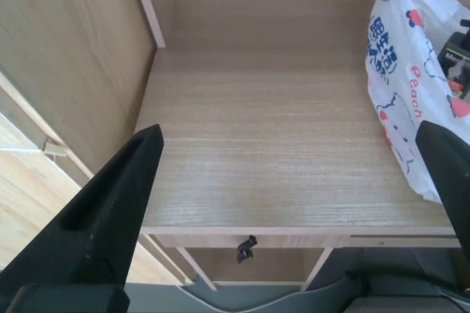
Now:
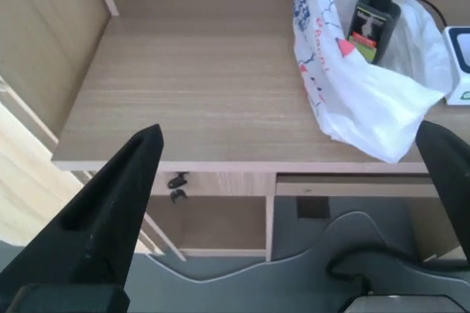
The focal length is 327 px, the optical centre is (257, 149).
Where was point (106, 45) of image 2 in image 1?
[156, 83]
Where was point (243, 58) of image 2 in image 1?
[309, 99]
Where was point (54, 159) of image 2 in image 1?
hidden
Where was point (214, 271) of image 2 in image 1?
[247, 302]
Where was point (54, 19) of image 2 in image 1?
[107, 62]
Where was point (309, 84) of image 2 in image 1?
[393, 134]
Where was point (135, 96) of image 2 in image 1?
[196, 146]
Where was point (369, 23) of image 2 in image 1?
[459, 65]
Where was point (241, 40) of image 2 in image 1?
[304, 76]
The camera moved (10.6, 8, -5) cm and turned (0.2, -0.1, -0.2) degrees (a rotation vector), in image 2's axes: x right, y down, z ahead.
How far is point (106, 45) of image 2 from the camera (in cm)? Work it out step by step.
Match in image 1: (156, 83)
Lens distortion: small
Without the rotation = (156, 83) rotated by (-0.2, 0.1, 0.2) degrees = (157, 84)
Shift in x = 157 - 106 = 51 px
Pixels from centre = 157 - 257 = -100 px
Depth = (focal length * move right - pixels from centre * move ahead) / shift = (327 * 10.6 - (-100) * (-5)) / 51 = (3466.2 - 500) / 51 = 2966.2 / 51 = 58.2 cm
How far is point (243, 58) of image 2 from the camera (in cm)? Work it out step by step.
Match in image 1: (309, 99)
Lens distortion: small
Without the rotation = (309, 99) rotated by (-0.2, 0.1, 0.2) degrees = (310, 100)
Shift in x = 310 - 243 = 67 px
Pixels from centre = 310 - 257 = 53 px
Depth = (focal length * move right - pixels from centre * move ahead) / shift = (327 * 10.6 - 53 * (-5)) / 67 = (3466.2 - (-265)) / 67 = 3731.2 / 67 = 55.7 cm
